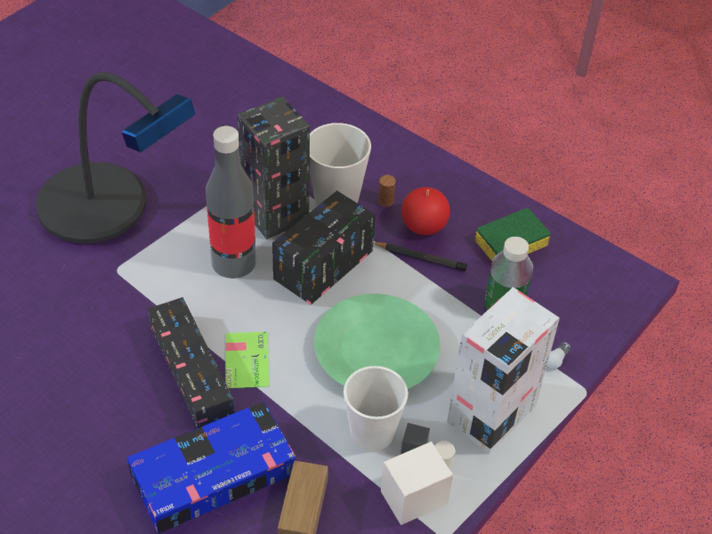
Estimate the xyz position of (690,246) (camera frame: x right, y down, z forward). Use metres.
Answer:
(0.735, -0.044, 2.590)

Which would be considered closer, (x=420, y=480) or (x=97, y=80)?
(x=420, y=480)

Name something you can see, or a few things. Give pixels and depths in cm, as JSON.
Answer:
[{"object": "cup", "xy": [374, 400], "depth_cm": 141.2}, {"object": "pencil", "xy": [423, 255], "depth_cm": 159.5}]

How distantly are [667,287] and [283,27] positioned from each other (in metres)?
1.712

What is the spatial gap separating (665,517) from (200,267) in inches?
41.69

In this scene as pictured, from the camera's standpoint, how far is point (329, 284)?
155.5 cm

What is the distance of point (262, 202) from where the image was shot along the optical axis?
1569mm

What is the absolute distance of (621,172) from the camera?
8.986ft

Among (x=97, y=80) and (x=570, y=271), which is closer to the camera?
(x=97, y=80)

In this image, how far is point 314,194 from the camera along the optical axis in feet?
5.412

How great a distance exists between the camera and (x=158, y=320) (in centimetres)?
146.9

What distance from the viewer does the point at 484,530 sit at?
2113 mm

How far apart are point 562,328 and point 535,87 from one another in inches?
59.10

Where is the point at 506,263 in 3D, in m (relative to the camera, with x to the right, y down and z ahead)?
(0.188, -0.004, 1.465)

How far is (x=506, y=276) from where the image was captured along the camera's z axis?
4.820 ft

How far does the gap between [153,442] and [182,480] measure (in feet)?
0.305

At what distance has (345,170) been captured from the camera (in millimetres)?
1575

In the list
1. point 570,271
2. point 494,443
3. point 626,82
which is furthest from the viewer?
point 626,82
